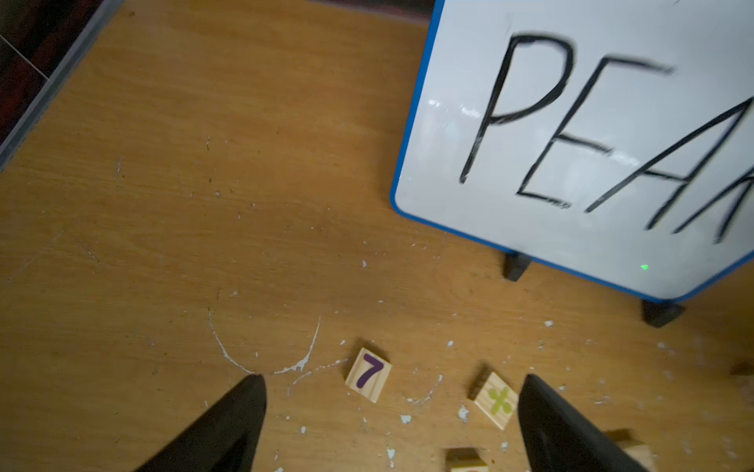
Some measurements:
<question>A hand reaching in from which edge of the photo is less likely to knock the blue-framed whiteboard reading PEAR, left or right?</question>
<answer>left</answer>
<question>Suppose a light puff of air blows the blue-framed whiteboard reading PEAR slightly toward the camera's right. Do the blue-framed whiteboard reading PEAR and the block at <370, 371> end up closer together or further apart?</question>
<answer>further apart</answer>
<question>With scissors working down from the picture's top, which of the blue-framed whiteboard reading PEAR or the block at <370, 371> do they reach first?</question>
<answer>the blue-framed whiteboard reading PEAR</answer>
